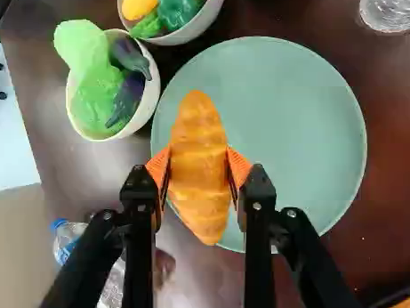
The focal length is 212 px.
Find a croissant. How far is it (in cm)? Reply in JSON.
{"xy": [198, 168], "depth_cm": 17.0}
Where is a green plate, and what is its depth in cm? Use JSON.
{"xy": [287, 132], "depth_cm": 24.1}
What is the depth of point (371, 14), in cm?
20.7
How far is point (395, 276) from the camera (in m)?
0.19
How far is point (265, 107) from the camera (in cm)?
25.5
